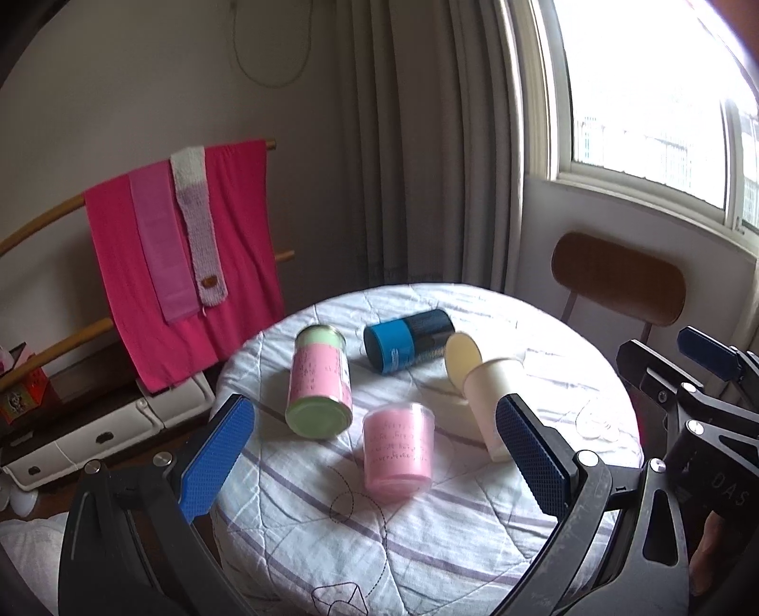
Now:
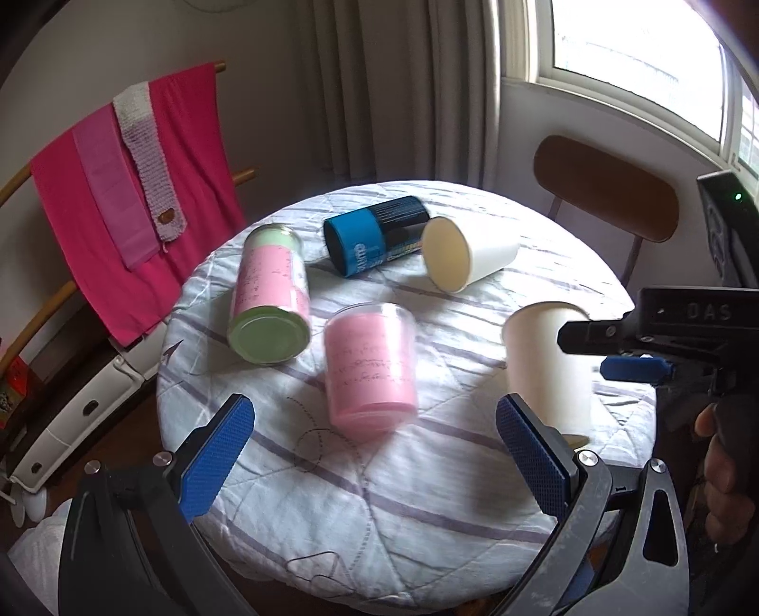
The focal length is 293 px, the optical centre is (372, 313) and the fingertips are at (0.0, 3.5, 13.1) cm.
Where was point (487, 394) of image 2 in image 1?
[487, 475]
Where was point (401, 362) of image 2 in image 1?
[422, 447]
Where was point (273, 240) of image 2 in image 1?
[325, 339]
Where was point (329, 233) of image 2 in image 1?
[370, 337]
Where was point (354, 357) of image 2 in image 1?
[387, 440]
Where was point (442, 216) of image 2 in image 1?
[462, 331]
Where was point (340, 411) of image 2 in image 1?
[373, 479]
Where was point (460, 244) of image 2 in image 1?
[474, 355]
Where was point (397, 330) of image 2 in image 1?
[421, 423]
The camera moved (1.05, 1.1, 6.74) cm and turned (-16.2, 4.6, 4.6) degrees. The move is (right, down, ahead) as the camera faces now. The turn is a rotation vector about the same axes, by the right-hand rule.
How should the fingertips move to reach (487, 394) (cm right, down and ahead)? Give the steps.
Match in image 1: (487, 475)
Lens distortion: too large to triangulate
Estimated depth: about 20.1 cm
Right of the camera: about 8.6 cm
Down from the camera: about 6.1 cm
Offset = (right, down, depth) - fingertips = (8.6, 6.1, 20.1) - (0.0, 3.5, 13.1) = (8.6, 2.6, 7.0) cm
Between the fingers? no
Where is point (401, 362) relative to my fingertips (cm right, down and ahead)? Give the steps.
Match in image 1: (422, 447)
Lens distortion: too large to triangulate
Estimated depth: about 17.3 cm
Right of the camera = (x - centre x) * depth / focal length = (401 - 372) * 17.3 / 293 = 1.7 cm
Down from the camera = (y - centre y) * depth / focal length = (362 - 313) * 17.3 / 293 = 2.9 cm
Offset = (right, down, depth) - fingertips = (1.7, 2.9, 17.3) - (0.0, 3.5, 13.1) = (1.7, -0.6, 4.2) cm
Between the fingers? no
